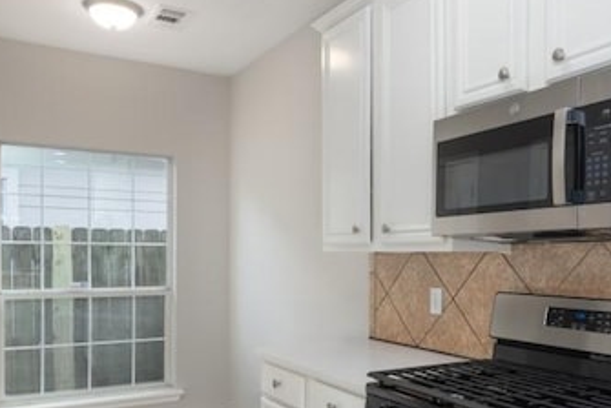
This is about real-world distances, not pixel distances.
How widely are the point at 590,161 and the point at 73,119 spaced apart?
3.73 meters

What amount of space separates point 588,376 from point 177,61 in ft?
12.1

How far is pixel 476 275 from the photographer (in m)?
2.33

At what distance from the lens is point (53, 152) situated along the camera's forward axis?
14.6ft

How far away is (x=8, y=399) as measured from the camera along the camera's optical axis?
13.6 feet

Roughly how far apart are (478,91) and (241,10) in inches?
81.3

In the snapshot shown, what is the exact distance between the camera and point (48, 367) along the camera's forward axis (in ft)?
14.1

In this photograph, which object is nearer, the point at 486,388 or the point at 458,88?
the point at 486,388

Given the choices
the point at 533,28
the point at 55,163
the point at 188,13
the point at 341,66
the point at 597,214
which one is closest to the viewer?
the point at 597,214

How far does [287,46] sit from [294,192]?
0.95 m

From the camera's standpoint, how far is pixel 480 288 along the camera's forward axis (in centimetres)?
230

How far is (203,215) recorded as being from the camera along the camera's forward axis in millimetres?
4826

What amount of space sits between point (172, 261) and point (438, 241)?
119 inches

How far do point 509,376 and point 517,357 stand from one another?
0.21 m

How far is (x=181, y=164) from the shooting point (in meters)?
4.77

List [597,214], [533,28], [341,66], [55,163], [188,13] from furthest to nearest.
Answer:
[55,163]
[188,13]
[341,66]
[533,28]
[597,214]

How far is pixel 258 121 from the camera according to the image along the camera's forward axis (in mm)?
4477

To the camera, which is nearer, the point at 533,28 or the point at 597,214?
the point at 597,214

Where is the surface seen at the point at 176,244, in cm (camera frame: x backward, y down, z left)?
(-472, 32, 97)

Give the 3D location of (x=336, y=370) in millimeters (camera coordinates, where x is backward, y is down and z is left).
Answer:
(-2145, 600, -112)

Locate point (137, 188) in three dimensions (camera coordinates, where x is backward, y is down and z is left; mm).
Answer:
(-4696, -97, 1229)

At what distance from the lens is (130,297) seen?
460 centimetres

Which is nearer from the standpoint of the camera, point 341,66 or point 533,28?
point 533,28
